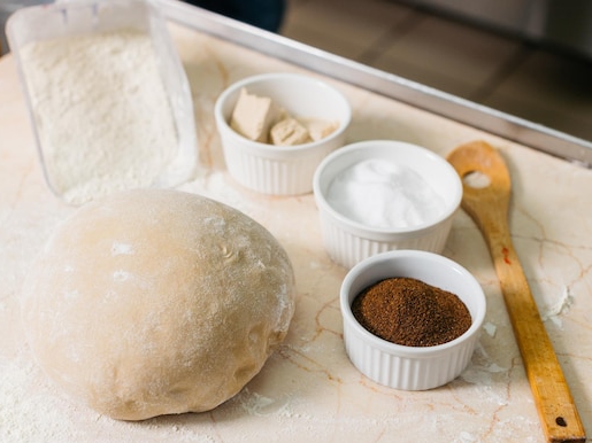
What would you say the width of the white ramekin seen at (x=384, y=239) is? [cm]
Roughly 9.2 centimetres.
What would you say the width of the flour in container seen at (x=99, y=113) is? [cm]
Roughly 10.9 centimetres.
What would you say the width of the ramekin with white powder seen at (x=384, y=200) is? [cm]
Roughly 9.0 centimetres.
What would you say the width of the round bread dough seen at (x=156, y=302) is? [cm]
Roughly 15.2 centimetres.
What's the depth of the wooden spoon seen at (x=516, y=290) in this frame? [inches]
Roughly 30.3 inches.
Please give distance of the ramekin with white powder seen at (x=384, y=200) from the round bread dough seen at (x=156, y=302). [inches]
Roughly 6.7 inches.
